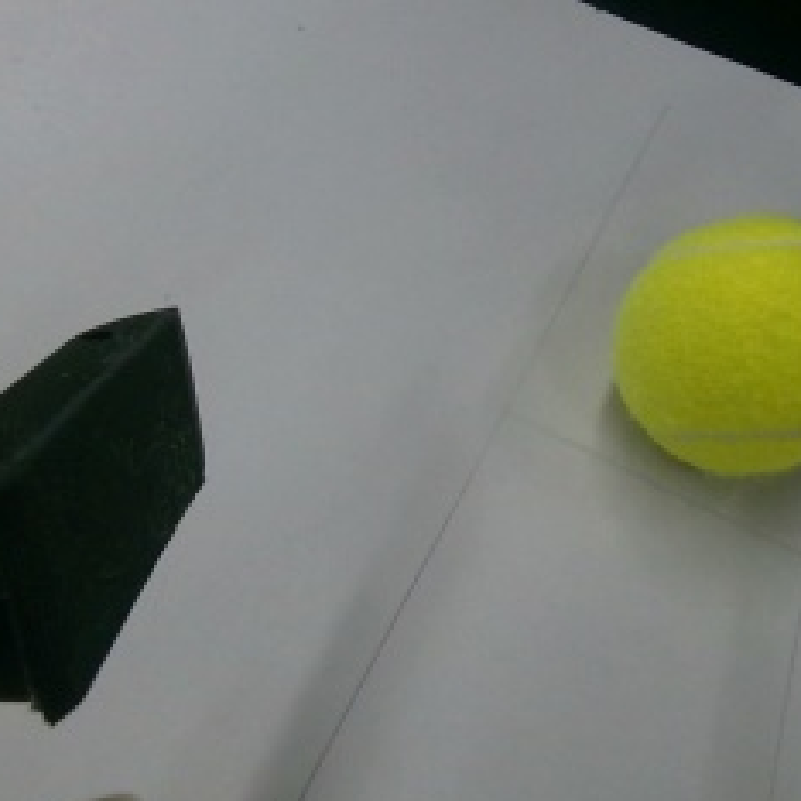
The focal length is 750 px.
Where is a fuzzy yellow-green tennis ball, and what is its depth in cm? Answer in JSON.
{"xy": [751, 306], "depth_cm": 16.7}
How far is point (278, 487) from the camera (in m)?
0.186
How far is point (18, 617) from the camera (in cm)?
6.3
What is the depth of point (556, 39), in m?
0.341
